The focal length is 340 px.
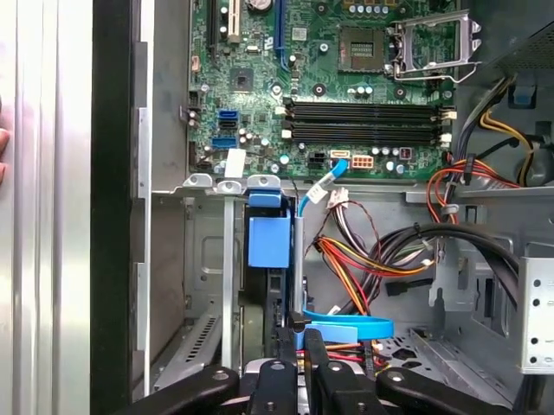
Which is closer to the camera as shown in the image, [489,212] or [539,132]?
[489,212]

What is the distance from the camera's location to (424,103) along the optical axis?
313 mm

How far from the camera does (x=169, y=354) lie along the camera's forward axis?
242 mm

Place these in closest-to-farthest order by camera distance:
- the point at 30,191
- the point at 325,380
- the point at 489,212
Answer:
the point at 325,380, the point at 489,212, the point at 30,191

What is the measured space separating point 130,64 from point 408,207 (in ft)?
0.86

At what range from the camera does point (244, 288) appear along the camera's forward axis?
0.18 metres

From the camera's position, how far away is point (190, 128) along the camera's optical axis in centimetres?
31.1

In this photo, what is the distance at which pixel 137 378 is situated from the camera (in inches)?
6.64

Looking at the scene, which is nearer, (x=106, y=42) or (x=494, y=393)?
(x=106, y=42)

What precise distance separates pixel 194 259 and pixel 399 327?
0.21m

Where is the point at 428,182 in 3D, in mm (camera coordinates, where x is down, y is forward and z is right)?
(-26, 299, 133)

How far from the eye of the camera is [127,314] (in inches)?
6.41

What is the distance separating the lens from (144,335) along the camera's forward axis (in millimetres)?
169

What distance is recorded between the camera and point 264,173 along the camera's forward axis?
0.32 meters

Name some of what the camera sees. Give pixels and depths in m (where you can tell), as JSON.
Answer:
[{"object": "motherboard", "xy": [346, 96], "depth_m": 0.312}, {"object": "blue ribbon cable", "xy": [376, 328]}]

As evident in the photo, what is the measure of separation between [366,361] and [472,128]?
236 mm

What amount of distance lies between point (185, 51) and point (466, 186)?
27.1 centimetres

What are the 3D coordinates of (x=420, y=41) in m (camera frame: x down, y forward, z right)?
(-0.156, 0.310, 0.131)
